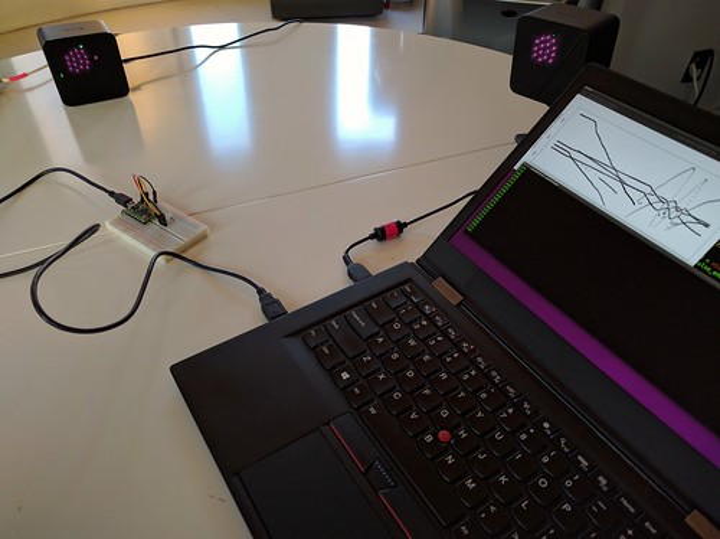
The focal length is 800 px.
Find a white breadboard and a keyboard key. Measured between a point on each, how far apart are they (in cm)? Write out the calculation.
White breadboard: at (159, 232), depth ≈ 65.6 cm
Keyboard key: at (415, 466), depth ≈ 48.6 cm
Difference across the image ≈ 24.8 cm
Depth difference = 65.6 - 48.6 = 17.0 cm
Straight-line distance = √(difference across the image² + depth difference²) = √(24.8² + 17.0²) = 30.1 cm
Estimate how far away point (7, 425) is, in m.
0.52
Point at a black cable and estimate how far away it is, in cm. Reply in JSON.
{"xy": [264, 294], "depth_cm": 59.8}
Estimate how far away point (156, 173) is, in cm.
73.7
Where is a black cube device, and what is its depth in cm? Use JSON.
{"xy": [84, 62], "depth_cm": 82.8}
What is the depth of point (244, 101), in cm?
85.8
